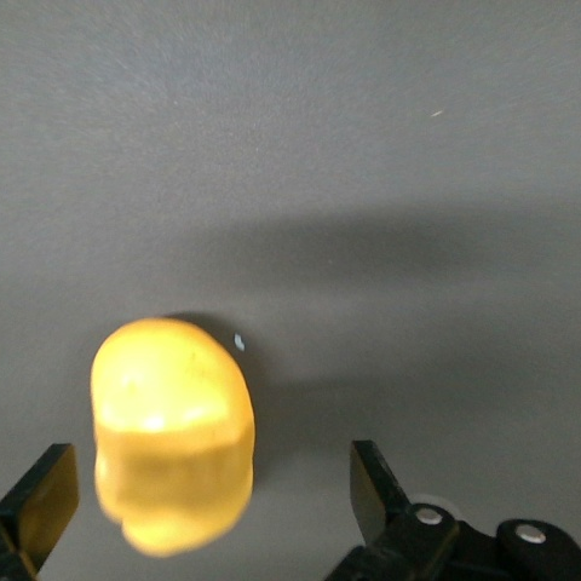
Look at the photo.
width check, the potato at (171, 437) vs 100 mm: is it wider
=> no
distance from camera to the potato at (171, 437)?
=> ~6.4 in
